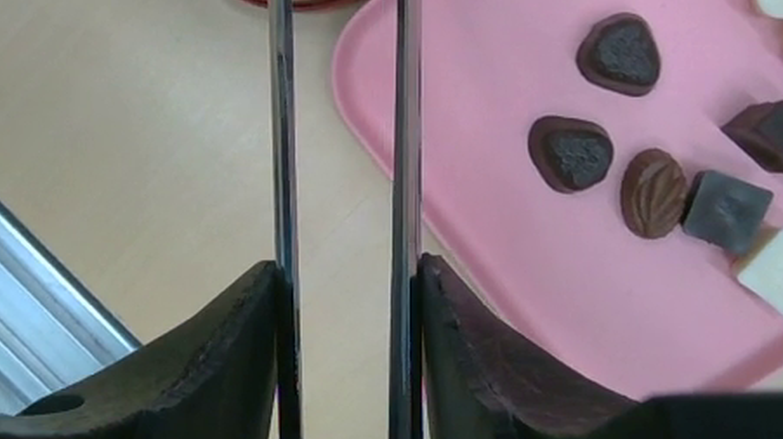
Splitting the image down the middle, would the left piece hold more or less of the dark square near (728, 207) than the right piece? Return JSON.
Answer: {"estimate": "less"}
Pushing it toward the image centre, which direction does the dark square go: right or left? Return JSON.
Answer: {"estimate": "left"}
